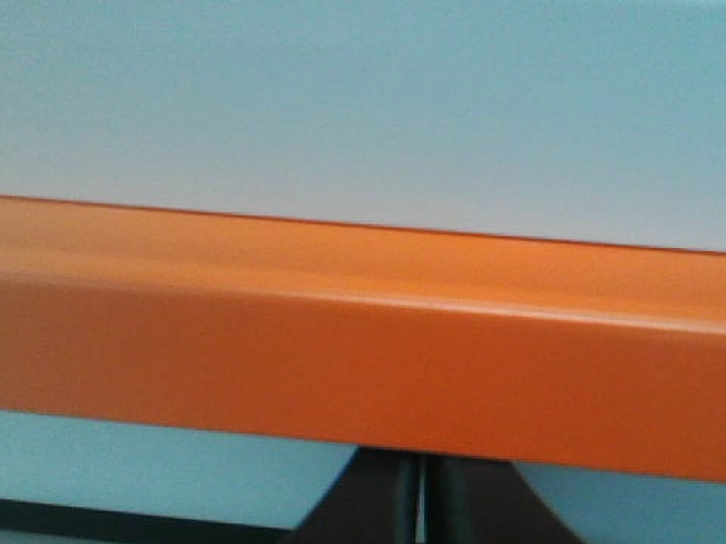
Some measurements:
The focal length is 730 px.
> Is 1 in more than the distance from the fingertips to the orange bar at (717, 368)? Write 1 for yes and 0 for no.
0
